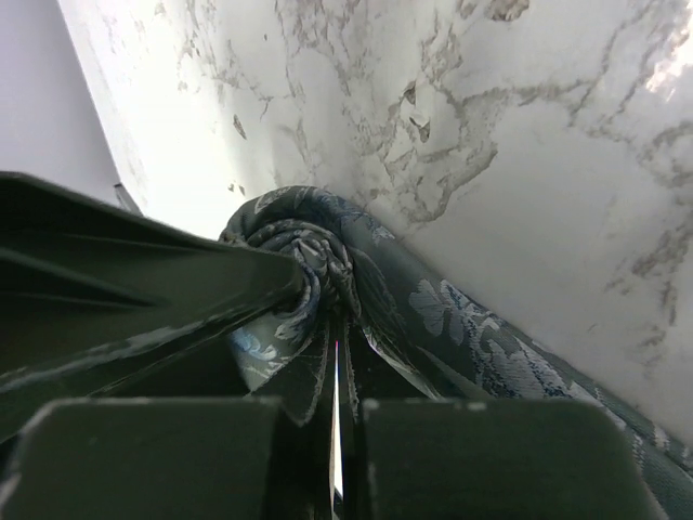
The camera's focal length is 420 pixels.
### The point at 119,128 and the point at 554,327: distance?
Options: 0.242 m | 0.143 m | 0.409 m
0.409 m

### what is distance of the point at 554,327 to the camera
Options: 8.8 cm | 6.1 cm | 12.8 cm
8.8 cm

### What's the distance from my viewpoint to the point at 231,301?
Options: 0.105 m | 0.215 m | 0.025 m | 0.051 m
0.105 m

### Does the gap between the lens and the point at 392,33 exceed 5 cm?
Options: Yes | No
Yes

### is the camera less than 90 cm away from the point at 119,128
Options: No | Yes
Yes

